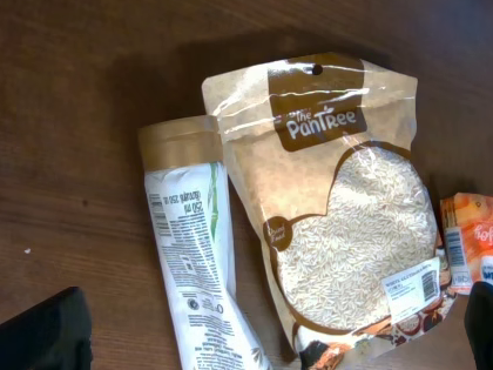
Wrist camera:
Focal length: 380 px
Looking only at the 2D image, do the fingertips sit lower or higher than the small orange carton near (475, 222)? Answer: lower
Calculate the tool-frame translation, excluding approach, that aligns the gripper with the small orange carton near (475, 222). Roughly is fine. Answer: right 154 mm, down 93 mm
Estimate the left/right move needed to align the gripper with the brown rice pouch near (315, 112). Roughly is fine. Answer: right 25 mm
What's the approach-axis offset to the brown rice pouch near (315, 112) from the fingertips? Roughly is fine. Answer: 191 mm
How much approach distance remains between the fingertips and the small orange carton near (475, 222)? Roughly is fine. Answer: 178 mm
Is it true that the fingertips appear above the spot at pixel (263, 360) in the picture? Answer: yes
